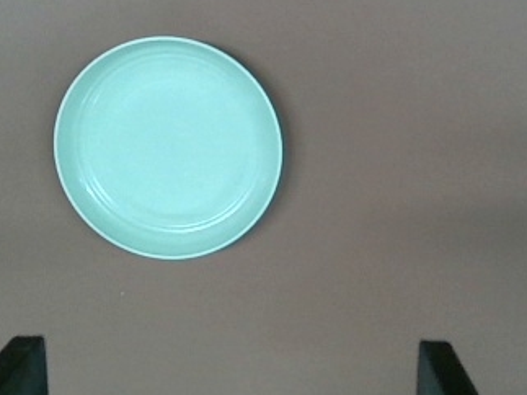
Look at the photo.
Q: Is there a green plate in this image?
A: yep
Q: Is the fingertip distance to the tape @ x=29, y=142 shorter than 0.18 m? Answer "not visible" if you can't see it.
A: not visible
